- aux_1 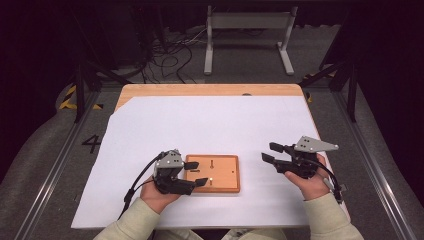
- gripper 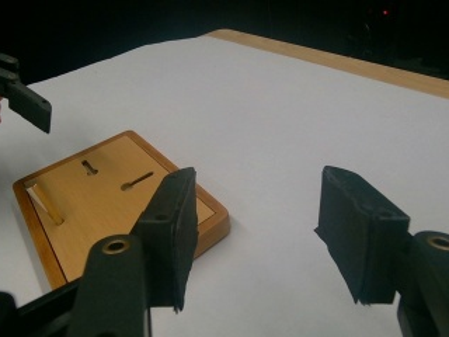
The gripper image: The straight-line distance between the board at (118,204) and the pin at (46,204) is 5.4 cm.
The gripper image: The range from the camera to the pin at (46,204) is 23.9 cm.
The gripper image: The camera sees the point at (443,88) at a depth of 37.6 cm.
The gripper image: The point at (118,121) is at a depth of 38.5 cm.
